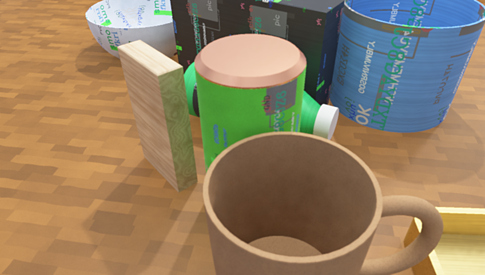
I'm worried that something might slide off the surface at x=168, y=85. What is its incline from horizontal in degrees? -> 90°
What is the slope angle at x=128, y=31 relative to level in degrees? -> 88°
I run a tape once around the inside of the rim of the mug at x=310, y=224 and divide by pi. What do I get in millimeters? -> 76 millimeters
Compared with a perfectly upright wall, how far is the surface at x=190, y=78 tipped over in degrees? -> 51°
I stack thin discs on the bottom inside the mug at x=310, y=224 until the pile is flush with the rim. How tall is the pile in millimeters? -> 86 millimeters
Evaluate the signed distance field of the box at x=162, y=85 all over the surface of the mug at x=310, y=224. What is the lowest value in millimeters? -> 70 millimeters
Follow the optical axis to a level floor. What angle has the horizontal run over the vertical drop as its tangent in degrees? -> 52°
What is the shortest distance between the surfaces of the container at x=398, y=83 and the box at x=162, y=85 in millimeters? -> 171 millimeters
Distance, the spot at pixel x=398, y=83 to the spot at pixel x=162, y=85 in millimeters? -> 210 millimeters
